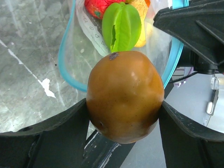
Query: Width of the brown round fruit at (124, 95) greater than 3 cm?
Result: yep
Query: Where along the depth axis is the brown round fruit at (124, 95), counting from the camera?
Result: The brown round fruit at (124, 95) sits about 0.106 m away.
